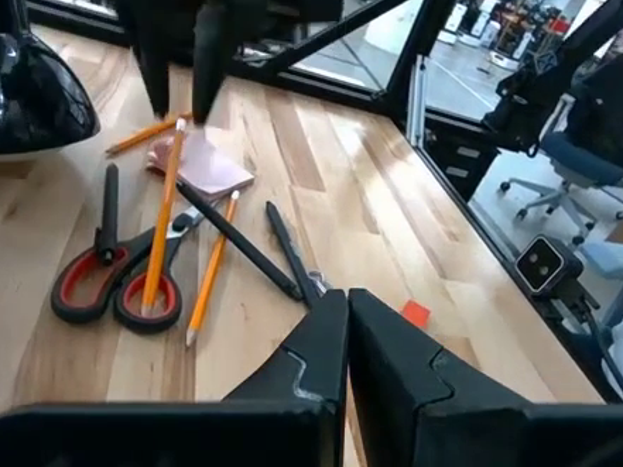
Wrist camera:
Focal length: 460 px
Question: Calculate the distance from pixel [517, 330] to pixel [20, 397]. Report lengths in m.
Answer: 0.370 m

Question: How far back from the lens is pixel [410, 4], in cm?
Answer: 72.7 cm

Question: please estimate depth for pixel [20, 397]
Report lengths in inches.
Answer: 8.7 in

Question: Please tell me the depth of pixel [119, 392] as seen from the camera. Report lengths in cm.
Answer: 23.9 cm

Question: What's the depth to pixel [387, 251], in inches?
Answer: 17.3 in

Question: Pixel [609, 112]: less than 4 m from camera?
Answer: Yes

